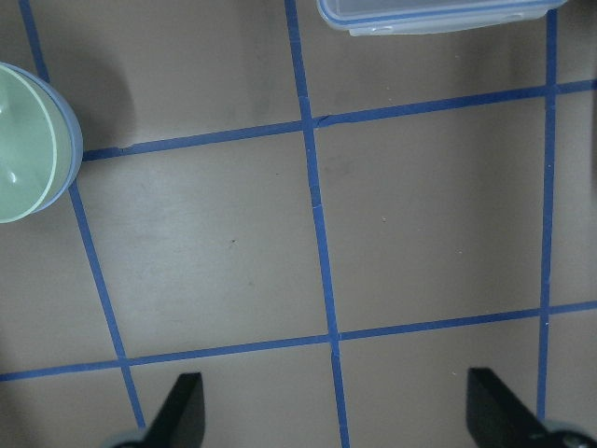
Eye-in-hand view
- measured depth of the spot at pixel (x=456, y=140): 431 mm
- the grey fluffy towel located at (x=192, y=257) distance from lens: No grey fluffy towel in this image
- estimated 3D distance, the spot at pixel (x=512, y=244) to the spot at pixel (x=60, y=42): 495 mm
